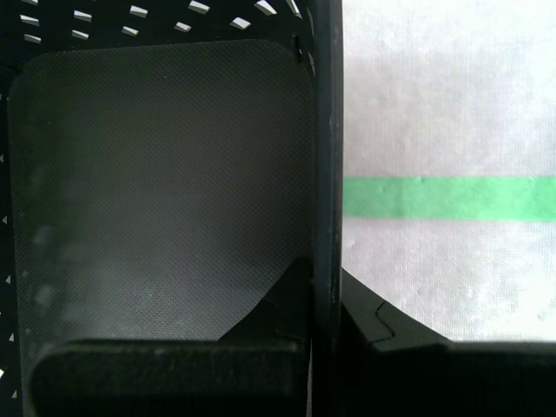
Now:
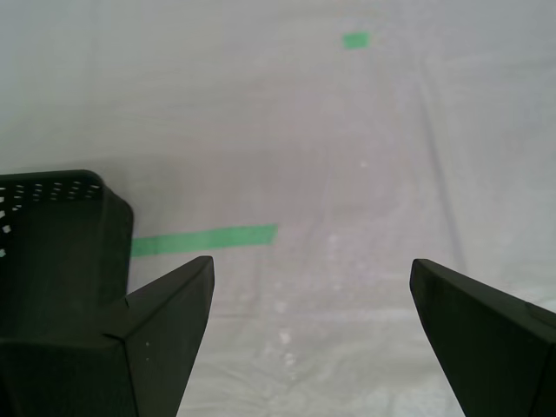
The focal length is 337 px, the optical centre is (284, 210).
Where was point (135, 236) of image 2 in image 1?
[351, 172]
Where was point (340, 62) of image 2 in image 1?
out of view
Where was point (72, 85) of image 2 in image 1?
out of view
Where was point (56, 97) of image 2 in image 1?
out of view
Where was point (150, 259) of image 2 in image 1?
[385, 225]
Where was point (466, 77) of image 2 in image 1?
out of view
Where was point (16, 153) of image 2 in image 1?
out of view
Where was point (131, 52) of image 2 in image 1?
out of view
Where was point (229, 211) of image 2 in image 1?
out of view
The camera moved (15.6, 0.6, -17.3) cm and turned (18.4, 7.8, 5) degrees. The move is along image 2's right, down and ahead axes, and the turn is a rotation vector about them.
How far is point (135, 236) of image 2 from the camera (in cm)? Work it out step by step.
Match in image 1: (351, 172)
Lens distortion: small
Without the rotation = (351, 172) rotated by (-18.4, -7.8, -5) degrees = (306, 277)
Disparity in x = 306 − 135 = 171 px
Pixels from centre = 306 − 284 = 22 px
Depth = (focal length × move right − pixels from centre × move ahead) ÷ disparity = (337 × 15.6 − 22 × (-17.3)) ÷ 171 = (5257.2 − (-380.6)) ÷ 171 = 5637.8 ÷ 171 = 33.0 cm
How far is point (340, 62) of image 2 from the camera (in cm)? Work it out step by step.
Match in image 1: out of view, so can't triangulate
Depth by eye ≈ 36.6 cm
